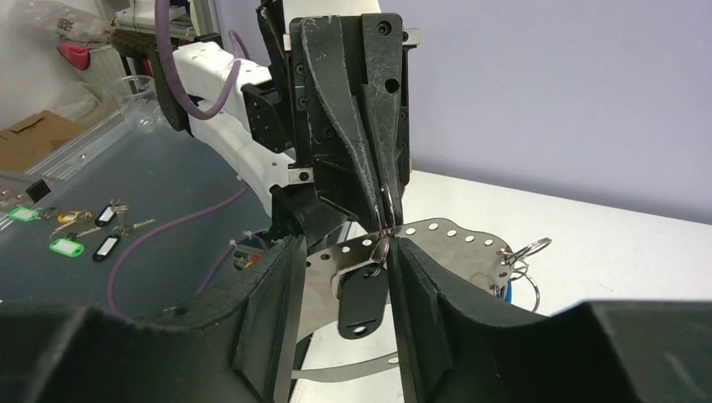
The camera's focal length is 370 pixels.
Operator: What's the depth to the point at 102,261, in millimeters?
Robot: 512 mm
Operator: What is the depth value of the point at 361,128, in millimeters?
Robot: 178 mm
Operator: Does the point at 180,144 lie farther from the camera than the point at 602,322? Yes or no?
Robot: yes
Operator: Give me the range from the camera to the point at 266,370. Answer in millimeters.
Robot: 99 mm
Operator: How far off is the point at 334,53 from whoever took this picture, in millimeters?
Robot: 189 mm
